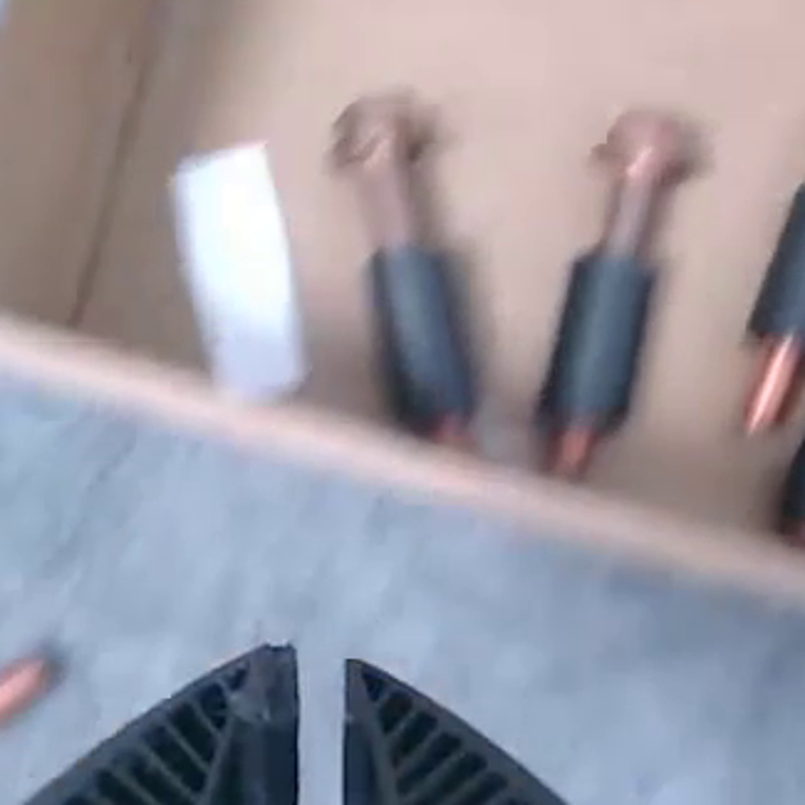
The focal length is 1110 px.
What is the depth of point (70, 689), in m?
0.23
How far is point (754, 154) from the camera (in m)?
0.24
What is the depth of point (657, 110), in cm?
23.7
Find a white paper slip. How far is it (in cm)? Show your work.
Location: (236, 266)
Endpoints: (187, 286), (292, 266)
Span in pixels = √((292 − 187)² + (286 − 266)²) = 107 px
True span ≈ 2.2 cm
Depth = focal length × true span / span in pixels = 1110 × 2.2 / 107 = 22.8 cm
